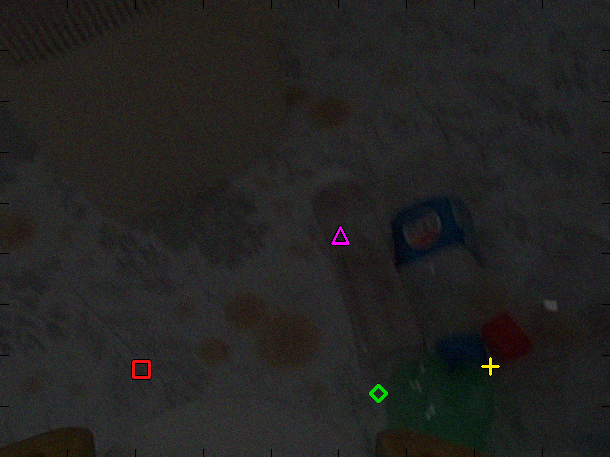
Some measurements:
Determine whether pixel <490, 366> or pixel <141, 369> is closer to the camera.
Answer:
Should be pixel <490, 366>.
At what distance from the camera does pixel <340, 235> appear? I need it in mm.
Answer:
About 486 mm.
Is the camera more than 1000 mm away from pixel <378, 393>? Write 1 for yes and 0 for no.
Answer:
0
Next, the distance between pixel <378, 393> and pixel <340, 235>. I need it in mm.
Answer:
My estimate is 112 mm.
